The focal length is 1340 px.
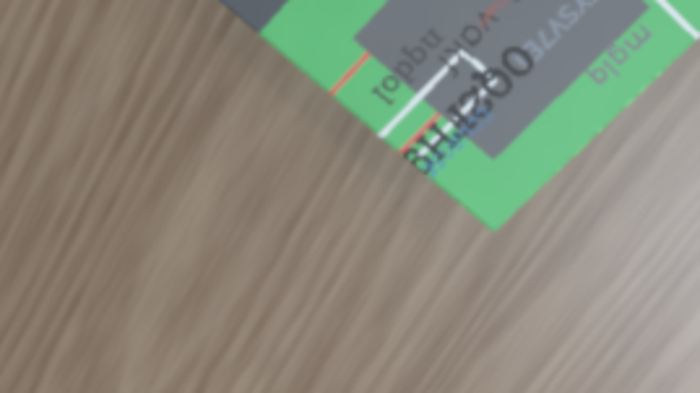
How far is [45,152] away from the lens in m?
0.280

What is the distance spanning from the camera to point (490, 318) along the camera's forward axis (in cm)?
28.8

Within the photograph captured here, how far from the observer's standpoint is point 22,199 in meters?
0.285

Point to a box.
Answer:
(477,27)

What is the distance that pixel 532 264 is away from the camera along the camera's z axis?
0.925ft
